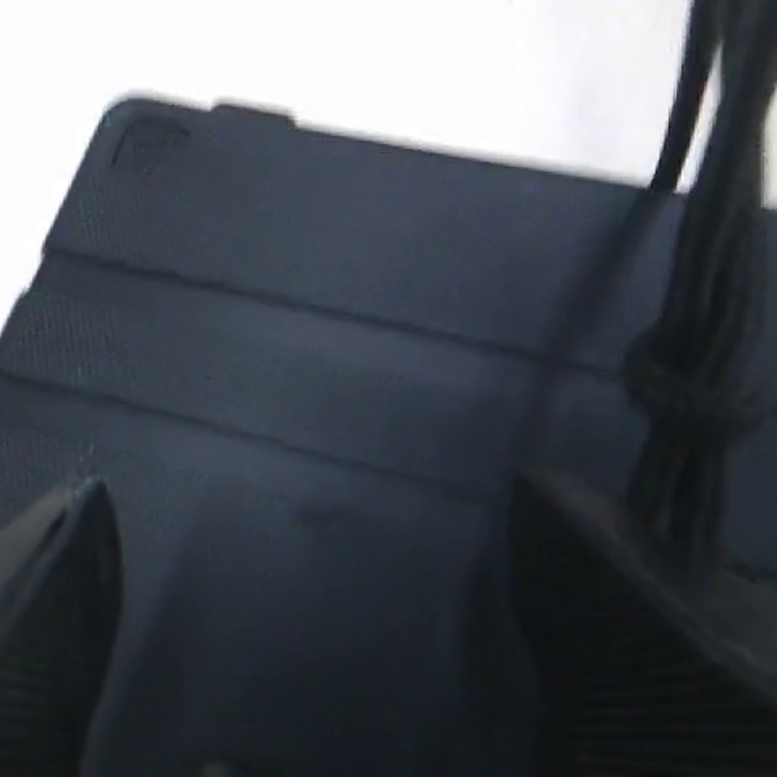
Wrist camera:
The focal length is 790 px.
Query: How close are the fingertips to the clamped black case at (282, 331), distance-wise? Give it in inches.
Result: The straight-line distance between the gripper tips and the clamped black case at (282, 331) is 3.7 inches.
